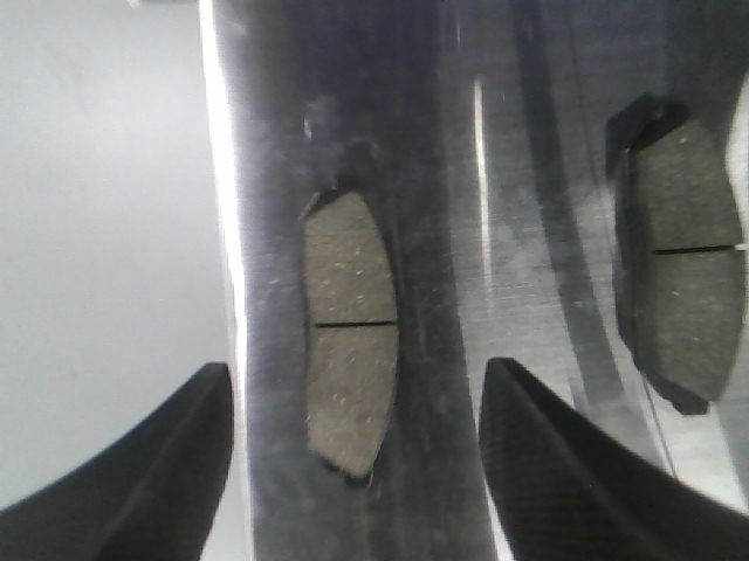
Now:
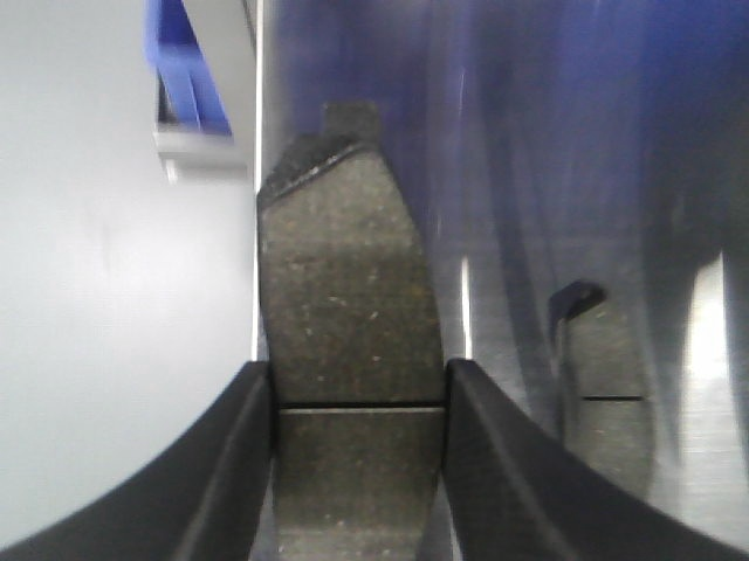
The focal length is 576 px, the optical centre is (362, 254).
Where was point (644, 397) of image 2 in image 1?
[735, 246]
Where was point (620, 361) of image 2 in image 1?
[707, 201]
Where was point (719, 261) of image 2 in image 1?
out of view
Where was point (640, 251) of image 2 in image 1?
[739, 44]
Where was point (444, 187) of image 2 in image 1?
out of view
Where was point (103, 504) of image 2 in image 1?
on the gripper
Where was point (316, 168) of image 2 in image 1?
moved
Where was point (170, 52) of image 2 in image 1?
out of view
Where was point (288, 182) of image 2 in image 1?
moved
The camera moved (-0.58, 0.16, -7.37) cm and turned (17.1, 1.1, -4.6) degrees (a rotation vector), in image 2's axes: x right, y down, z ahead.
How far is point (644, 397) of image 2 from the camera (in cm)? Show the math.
In image 1: (735, 246)
Lens distortion: small
Corrected for the turn = (735, 246) rotated by (-17.1, -1.1, 4.6) degrees = (730, 453)
Parallax in x = 730 - 644 = 86 px
Pixels from centre = 730 - 362 = 368 px
Depth = (focal length * move right - pixels from centre * move ahead) / parallax = (576 * (-0.58) - 368 * (-7.37)) / 86 = (-334.08 - (-2712.16)) / 86 = 2378.08 / 86 = 27.7 cm
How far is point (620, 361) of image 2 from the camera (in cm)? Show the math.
In image 1: (707, 201)
Lens distortion: small
Corrected for the turn = (707, 201) rotated by (-17.1, -1.1, 4.6) degrees = (697, 402)
Parallax in x = 697 - 620 = 77 px
Pixels from centre = 697 - 362 = 335 px
Depth = (focal length * move right - pixels from centre * move ahead) / parallax = (576 * (-0.58) - 335 * (-7.37)) / 77 = (-334.08 - (-2468.95)) / 77 = 2134.87 / 77 = 27.7 cm
